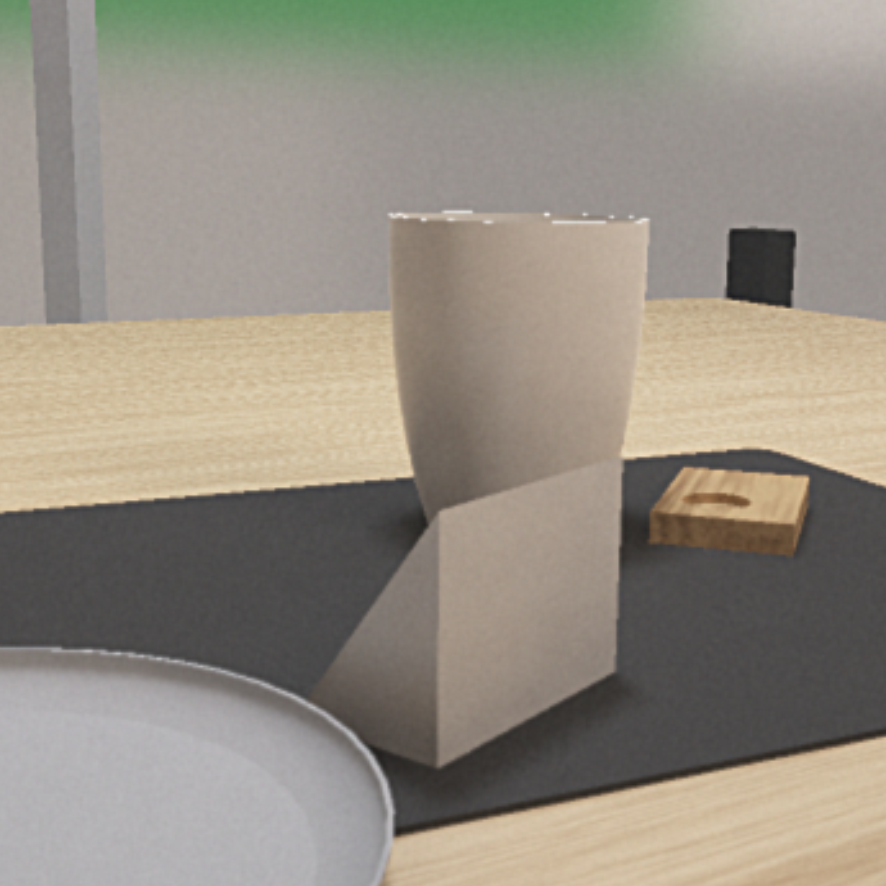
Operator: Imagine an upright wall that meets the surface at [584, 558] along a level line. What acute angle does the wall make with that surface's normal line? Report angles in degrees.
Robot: around 90°
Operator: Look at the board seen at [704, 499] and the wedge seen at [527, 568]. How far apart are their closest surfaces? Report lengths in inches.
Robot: around 4.4 inches
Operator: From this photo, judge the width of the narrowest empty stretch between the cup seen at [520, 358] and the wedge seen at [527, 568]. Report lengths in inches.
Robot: around 3.4 inches
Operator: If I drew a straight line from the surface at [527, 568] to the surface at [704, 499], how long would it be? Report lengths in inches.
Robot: around 7.8 inches
